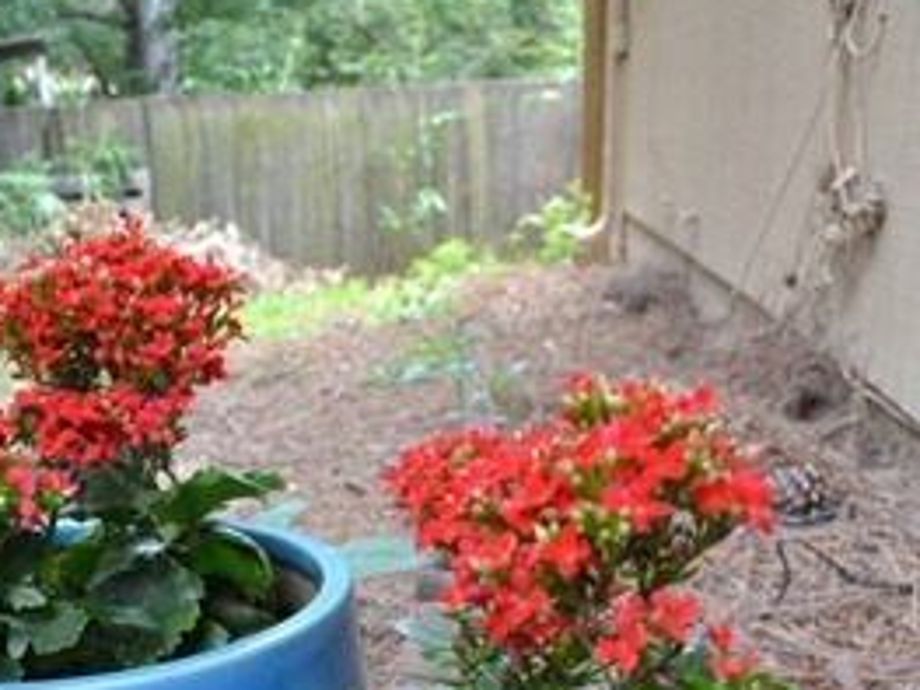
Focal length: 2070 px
Operator: For a two-finger grasp, how wide is the red flower cluster at (582, 520)? I need it in cm.
Robot: roughly 11 centimetres
